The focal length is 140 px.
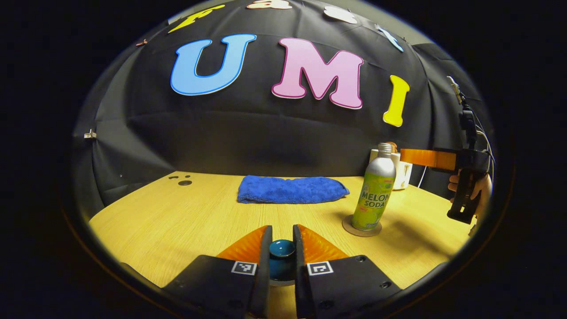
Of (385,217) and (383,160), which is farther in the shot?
(385,217)

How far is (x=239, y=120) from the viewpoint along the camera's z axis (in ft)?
1.469

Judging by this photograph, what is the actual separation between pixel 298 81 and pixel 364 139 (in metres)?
0.393

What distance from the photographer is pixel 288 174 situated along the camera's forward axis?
563 mm

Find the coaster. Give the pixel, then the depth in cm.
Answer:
(363, 233), 20.8 cm

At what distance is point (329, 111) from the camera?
48.0cm

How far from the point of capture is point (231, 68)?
0.356 m

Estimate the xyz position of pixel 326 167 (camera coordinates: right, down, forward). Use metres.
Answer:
(0.182, 0.029, 0.574)

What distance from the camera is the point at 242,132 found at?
18.41 inches

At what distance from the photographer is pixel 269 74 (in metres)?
0.396

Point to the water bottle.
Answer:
(375, 192)

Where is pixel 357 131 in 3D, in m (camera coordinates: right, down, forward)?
(0.314, -0.142, 0.526)

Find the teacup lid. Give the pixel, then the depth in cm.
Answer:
(282, 247), 10.1 cm

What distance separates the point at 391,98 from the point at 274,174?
2.337 feet

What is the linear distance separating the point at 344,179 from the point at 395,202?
10.67 inches

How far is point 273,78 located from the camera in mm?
403

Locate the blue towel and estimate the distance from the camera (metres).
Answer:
(290,189), 0.399 metres

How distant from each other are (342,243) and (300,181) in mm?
301

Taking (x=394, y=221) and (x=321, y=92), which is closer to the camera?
(x=394, y=221)

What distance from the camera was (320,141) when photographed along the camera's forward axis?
52.2 cm

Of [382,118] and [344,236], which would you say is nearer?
[344,236]
